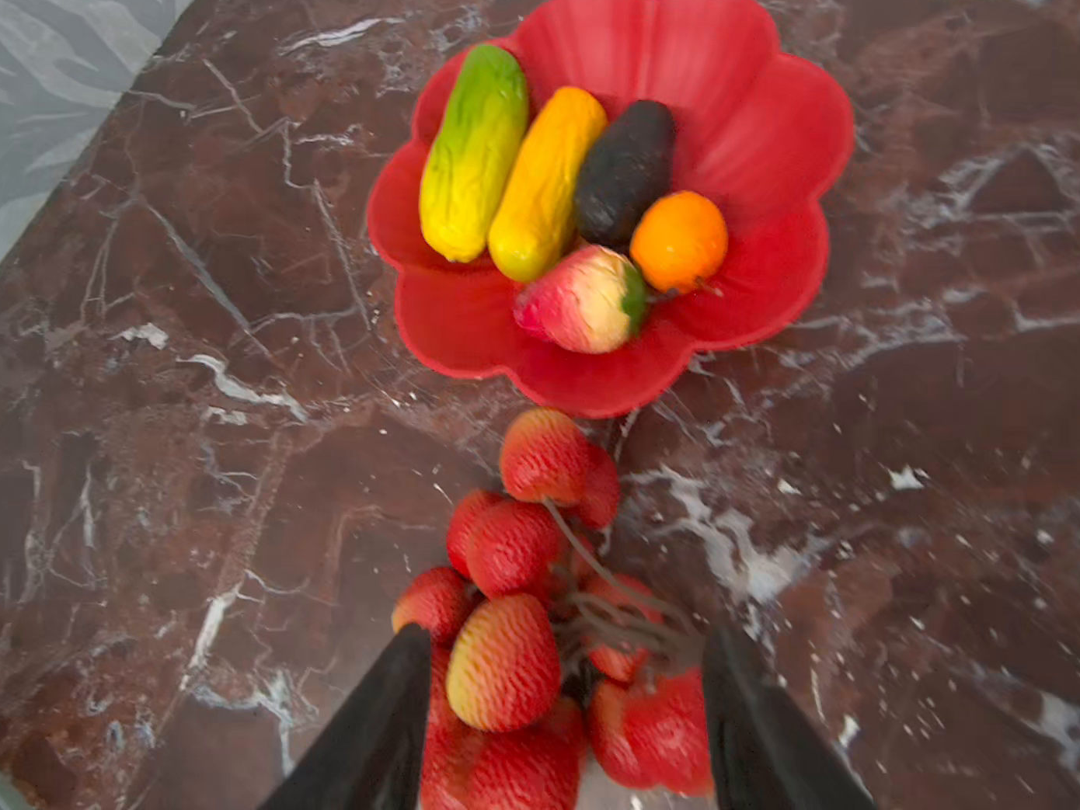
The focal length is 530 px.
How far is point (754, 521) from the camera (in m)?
0.245
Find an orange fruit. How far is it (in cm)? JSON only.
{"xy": [681, 238], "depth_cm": 25.4}
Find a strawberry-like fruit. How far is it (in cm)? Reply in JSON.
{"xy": [504, 679], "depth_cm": 17.3}
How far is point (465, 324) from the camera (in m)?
0.285
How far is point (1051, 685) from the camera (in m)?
0.200
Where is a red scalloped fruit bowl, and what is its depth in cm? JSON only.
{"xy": [685, 47], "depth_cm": 31.2}
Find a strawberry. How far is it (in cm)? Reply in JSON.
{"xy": [545, 449], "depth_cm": 21.1}
